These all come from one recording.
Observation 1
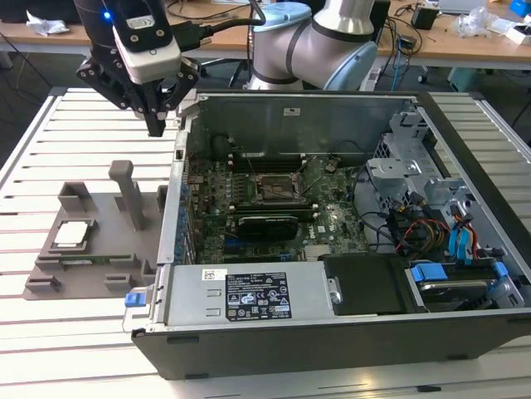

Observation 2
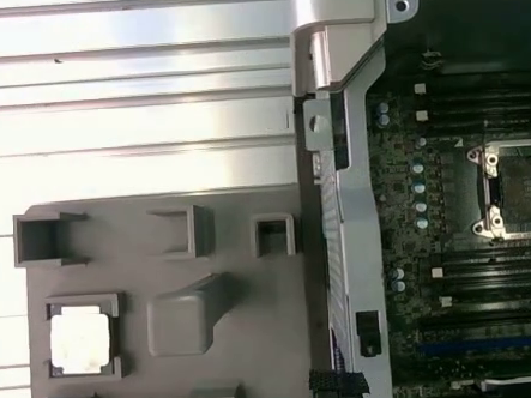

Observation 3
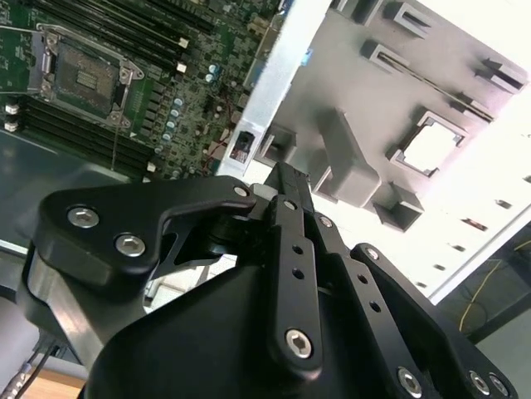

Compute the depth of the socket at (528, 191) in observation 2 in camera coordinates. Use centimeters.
The camera is separated from the socket at (528, 191) in observation 2 by 34.4 cm.

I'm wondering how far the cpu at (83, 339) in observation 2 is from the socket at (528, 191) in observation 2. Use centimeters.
The straight-line distance between the socket at (528, 191) in observation 2 and the cpu at (83, 339) in observation 2 is 35.2 cm.

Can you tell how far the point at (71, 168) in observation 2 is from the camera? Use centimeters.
The distance from the camera to the point at (71, 168) in observation 2 is 39.0 cm.

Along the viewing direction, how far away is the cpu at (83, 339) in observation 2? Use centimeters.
The range from the camera to the cpu at (83, 339) in observation 2 is 35.9 cm.

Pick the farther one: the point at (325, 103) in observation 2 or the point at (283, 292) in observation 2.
Of the point at (325, 103) in observation 2 and the point at (283, 292) in observation 2, the one with the larger depth is the point at (283, 292) in observation 2.

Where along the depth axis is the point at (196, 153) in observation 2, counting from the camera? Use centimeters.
The point at (196, 153) in observation 2 appears at a camera distance of 38.4 cm.

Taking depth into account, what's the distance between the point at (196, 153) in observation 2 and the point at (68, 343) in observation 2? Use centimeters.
Taking depth into account, the point at (196, 153) in observation 2 and the point at (68, 343) in observation 2 are 17.0 cm apart.

